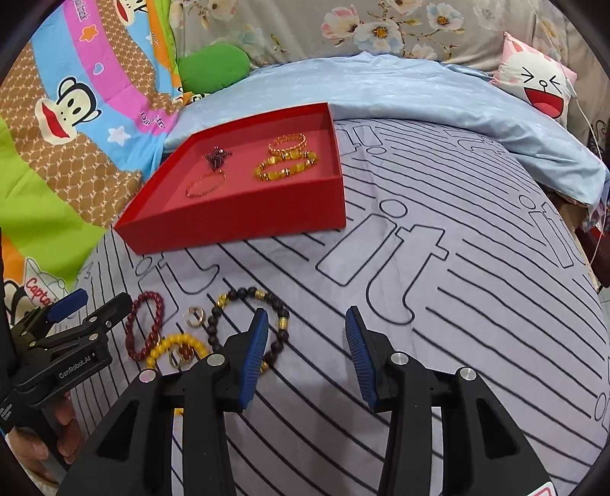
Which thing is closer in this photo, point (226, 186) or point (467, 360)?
point (467, 360)

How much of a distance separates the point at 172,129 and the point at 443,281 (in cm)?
63.1

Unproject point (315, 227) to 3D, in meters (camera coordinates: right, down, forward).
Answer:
(0.008, -0.024, 0.191)

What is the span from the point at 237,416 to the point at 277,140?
34.5cm

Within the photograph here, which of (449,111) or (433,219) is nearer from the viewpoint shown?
(433,219)

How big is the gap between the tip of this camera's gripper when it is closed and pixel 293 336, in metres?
0.02

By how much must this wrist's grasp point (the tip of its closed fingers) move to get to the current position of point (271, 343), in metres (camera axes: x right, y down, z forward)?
(-0.024, 0.019, 0.016)

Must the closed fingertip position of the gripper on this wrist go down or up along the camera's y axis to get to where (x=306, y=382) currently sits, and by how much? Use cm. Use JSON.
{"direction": "down", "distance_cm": 3.7}

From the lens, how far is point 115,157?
0.36 m

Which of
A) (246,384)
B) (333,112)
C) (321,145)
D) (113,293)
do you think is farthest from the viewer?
(333,112)

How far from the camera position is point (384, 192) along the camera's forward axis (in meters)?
0.21

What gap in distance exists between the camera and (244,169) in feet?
0.97

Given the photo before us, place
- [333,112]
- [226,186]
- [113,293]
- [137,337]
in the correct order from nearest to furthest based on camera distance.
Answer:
[137,337]
[113,293]
[226,186]
[333,112]

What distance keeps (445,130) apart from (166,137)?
57.0cm

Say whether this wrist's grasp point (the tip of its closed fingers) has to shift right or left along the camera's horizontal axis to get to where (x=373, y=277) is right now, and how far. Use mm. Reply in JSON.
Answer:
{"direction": "right", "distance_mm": 46}

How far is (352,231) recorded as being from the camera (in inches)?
7.55

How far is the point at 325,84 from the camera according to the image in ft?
1.51

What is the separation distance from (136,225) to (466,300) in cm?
28.7

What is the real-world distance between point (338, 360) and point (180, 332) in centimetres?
12.1

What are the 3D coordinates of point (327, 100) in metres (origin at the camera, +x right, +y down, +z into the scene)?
(0.038, -0.284, 0.360)

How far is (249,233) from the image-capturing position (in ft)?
0.65

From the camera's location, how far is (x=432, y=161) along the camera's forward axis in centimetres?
24.0

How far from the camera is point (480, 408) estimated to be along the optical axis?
0.05 m

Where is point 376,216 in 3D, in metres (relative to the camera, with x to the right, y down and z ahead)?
(0.061, -0.035, 0.197)

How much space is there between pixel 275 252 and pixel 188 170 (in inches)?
10.24

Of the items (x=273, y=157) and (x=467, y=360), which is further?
(x=273, y=157)

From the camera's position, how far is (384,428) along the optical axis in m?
0.10
